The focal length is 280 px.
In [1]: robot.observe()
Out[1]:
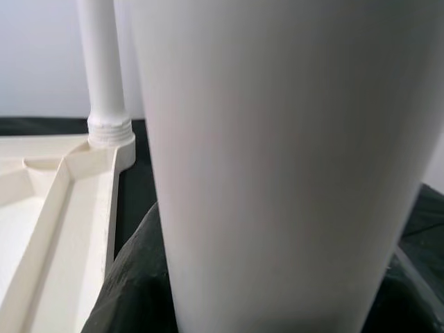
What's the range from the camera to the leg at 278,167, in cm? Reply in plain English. The depth is 4.6 cm.
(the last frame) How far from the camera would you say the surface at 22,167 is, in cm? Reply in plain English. Estimated at 30.7 cm.
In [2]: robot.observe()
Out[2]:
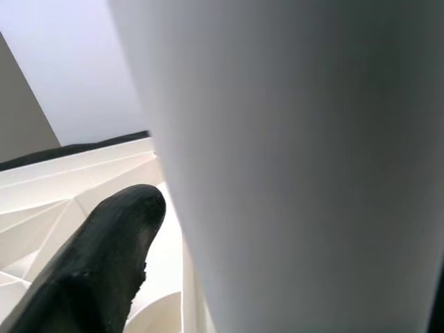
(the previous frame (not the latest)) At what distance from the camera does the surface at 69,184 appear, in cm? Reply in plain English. Its depth is about 34.0 cm.
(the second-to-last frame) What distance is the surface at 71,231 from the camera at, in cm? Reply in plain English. Depth: 27.2 cm.
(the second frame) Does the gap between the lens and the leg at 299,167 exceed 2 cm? Yes.
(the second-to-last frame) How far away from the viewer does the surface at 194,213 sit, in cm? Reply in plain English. I'd say 5.3 cm.
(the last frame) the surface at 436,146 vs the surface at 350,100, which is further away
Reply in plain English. The surface at 436,146 is farther.
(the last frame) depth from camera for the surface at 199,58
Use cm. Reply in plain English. About 4.1 cm from the camera.
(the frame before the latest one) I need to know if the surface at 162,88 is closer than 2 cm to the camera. No.
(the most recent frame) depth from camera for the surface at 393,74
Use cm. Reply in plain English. 4.2 cm.
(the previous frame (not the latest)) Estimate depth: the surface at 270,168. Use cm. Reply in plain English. Depth: 4.6 cm.
